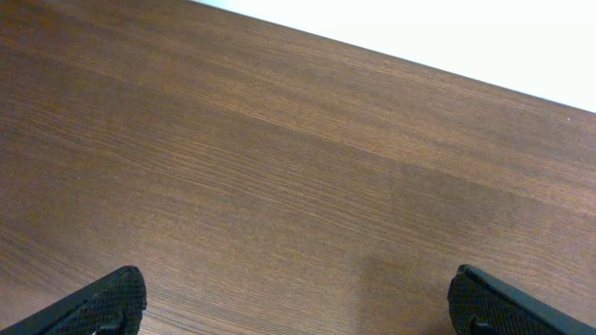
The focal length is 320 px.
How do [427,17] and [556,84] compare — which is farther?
[556,84]

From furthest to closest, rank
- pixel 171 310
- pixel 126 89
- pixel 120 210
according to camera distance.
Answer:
pixel 126 89 → pixel 120 210 → pixel 171 310

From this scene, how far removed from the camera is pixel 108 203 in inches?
15.50

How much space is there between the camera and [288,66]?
0.444 metres

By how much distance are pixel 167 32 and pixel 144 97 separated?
104 mm

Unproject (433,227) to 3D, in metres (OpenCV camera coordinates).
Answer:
(0.171, 0.075, 0.392)

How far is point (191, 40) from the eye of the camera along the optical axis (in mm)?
452

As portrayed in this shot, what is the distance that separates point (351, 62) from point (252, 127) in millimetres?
167

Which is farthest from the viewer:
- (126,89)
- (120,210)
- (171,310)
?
(126,89)

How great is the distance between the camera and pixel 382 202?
399 mm

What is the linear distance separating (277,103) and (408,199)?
0.700 ft

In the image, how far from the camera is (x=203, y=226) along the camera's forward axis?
388 mm

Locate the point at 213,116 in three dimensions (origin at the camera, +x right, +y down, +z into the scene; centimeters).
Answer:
(-11.2, -6.8, 42.4)

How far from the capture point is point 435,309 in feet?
1.207

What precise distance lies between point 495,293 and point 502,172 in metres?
0.405

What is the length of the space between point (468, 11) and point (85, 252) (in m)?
0.520

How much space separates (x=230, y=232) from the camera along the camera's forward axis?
38.7 cm

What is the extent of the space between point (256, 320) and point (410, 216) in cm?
22.4

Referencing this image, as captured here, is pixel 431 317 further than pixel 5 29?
No

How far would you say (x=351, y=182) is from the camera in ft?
1.326

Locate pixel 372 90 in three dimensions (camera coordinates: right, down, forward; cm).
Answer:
(10.3, -10.7, 43.7)

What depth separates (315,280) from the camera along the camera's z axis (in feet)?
1.227

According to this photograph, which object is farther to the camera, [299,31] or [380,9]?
[299,31]
